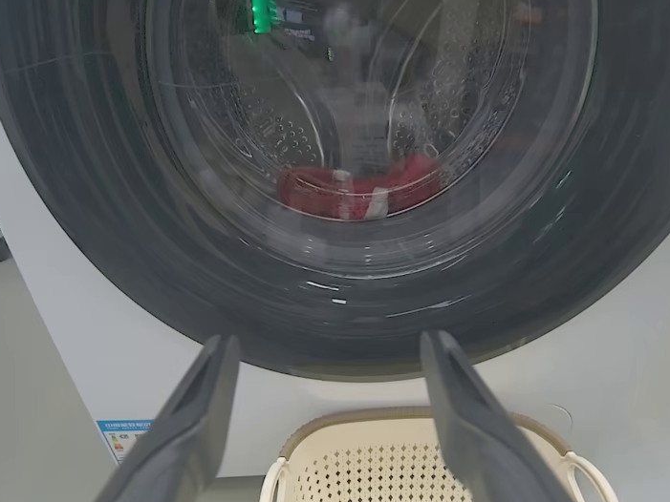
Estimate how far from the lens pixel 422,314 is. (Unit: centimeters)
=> Looks like 36.9 cm.
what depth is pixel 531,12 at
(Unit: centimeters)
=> The depth is 31.9 cm.
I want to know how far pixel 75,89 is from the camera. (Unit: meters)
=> 0.286 m from the camera.
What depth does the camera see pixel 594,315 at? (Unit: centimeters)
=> That's 41.5 cm.
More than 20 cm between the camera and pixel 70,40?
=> Yes.
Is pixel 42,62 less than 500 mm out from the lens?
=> Yes.
